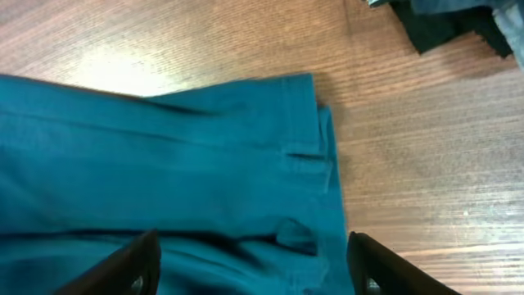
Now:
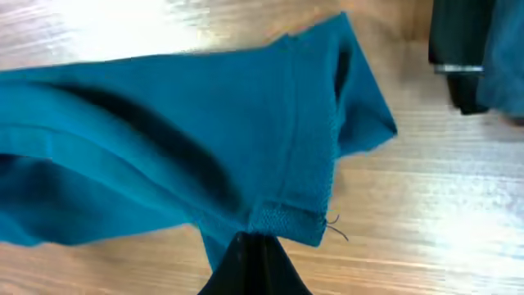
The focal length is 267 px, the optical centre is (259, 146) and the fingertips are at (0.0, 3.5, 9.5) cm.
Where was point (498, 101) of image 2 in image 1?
[433, 3]
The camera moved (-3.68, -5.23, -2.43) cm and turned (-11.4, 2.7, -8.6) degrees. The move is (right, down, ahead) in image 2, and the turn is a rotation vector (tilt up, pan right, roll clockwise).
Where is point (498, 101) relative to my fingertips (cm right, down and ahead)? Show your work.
Match in image 1: (433, 3)
Lens distortion: small
With the camera's turn undone = (433, 3) rotated by (11.4, -2.7, 8.6) degrees = (461, -36)
Disparity in y = -36 − 101 = -137 px
Pixels from centre = -36 − 146 = -182 px
Depth = (focal length × move down − pixels from centre × move ahead) ÷ disparity = (267 × (-5.23) − (-182) × (-2.43)) ÷ (-137) = (-1396.41 − 442.26) ÷ (-137) = -1838.67 ÷ (-137) = 13.4 cm
Right of the camera ≈ 12.2 cm
Down from the camera ≈ -2.3 cm
Offset = (right, down, depth) − fingertips = (12.2, -2.3, 13.4) − (0.0, 3.5, 9.5) = (12.2, -5.8, 3.9) cm
Between the fingers? no
